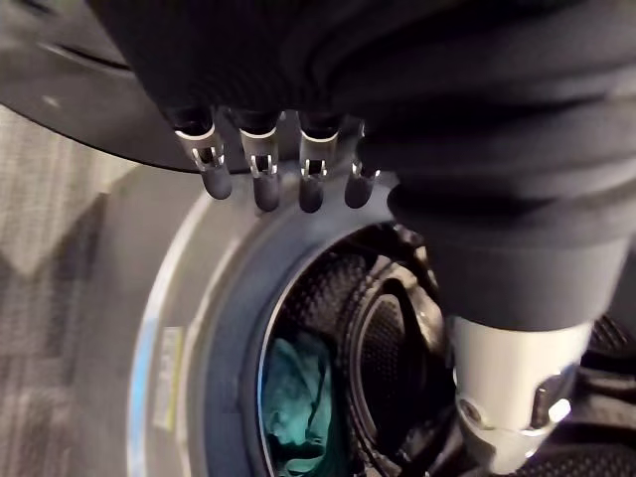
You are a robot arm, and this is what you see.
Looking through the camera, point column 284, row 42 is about 6 cm away.
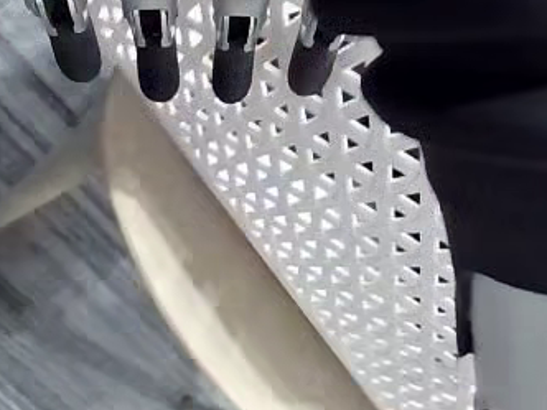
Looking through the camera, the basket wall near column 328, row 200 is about 21 cm away.
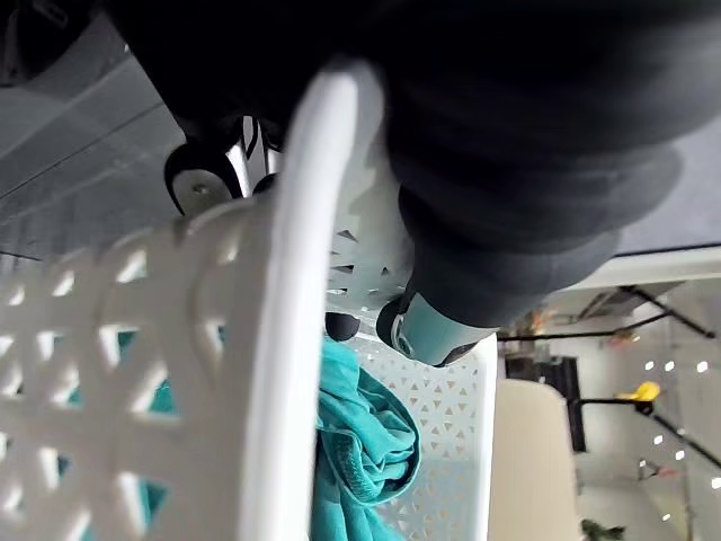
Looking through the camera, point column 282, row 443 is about 5 cm away.
